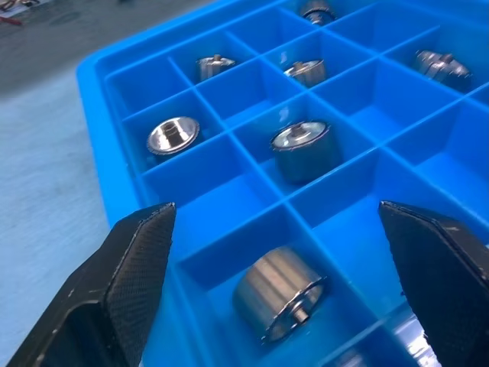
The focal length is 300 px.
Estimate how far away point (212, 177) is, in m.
0.178
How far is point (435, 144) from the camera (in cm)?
16.1
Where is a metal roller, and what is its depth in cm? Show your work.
Position in the image: (280, 293)
Edge pixels: (246, 319), (310, 268)
Size in pixels = √((310 − 246)² + (319 − 268)²) = 82 px
Real size ≈ 3.1 cm
Distance from the camera = focal length × real size ÷ size in pixels = 300 × 3.1 ÷ 82 = 11.3 cm
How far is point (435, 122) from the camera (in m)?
0.147
